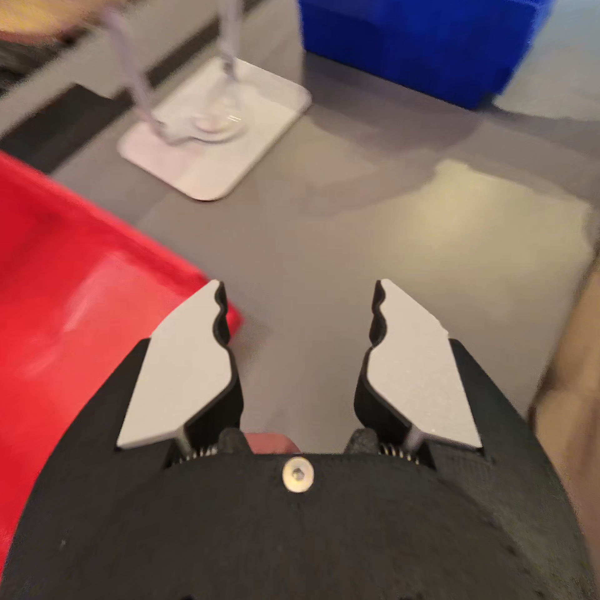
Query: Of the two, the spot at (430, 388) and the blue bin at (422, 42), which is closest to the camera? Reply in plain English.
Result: Looks like the spot at (430, 388).
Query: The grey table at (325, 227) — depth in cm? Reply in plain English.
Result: It's about 28.3 cm away.
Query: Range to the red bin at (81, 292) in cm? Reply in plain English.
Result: Roughly 26.6 cm.
